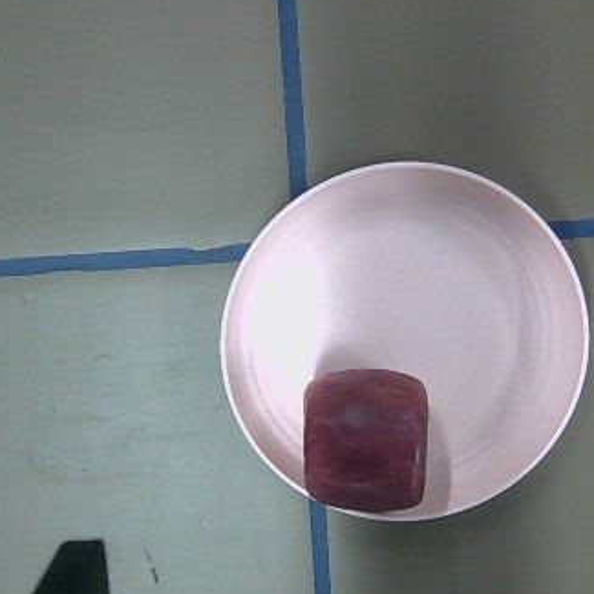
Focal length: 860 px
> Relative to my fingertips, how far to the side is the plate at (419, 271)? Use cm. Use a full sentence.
Measured left/right from the fingertips, the plate at (419, 271) sits 4.6 cm to the right.
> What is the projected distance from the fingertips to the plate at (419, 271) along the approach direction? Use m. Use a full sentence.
Counting only the direction the gripper points, the plate at (419, 271) is ahead of the jaw tips by 0.323 m.
